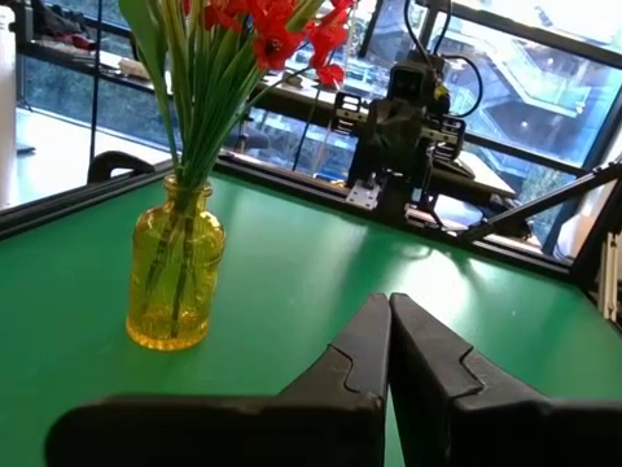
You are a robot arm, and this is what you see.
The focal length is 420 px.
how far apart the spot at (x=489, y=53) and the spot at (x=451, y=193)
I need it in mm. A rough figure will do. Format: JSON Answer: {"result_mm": 2624}
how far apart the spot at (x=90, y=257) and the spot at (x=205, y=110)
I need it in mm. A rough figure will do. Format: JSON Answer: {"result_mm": 246}
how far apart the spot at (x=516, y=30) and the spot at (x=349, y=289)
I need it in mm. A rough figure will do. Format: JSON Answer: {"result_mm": 3397}
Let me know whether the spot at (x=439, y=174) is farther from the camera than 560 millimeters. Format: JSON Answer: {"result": true}
